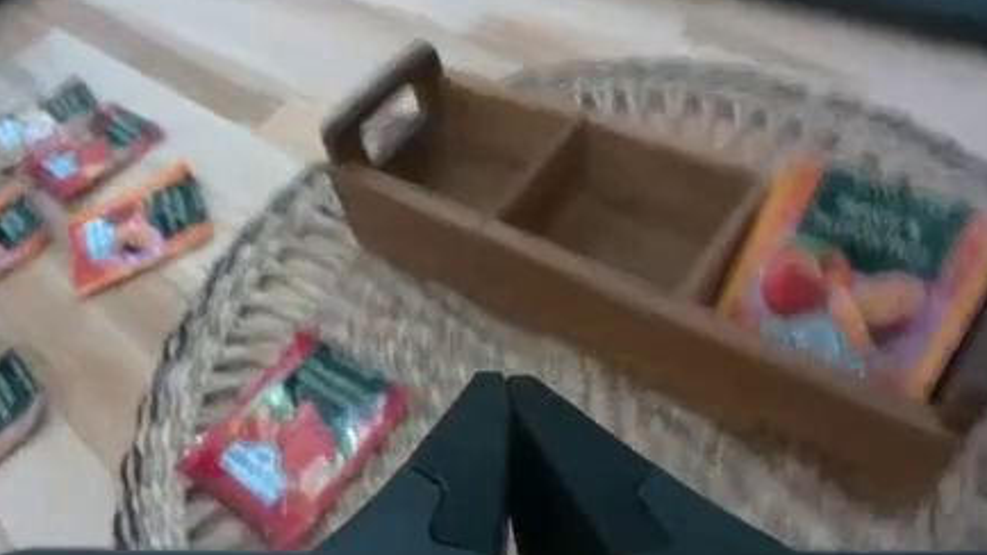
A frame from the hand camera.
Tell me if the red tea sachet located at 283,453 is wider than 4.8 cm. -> Yes
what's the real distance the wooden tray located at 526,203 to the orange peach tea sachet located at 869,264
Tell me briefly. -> Approximately 11.8 cm.
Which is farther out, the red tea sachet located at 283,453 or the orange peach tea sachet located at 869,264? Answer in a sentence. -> That would be the red tea sachet.
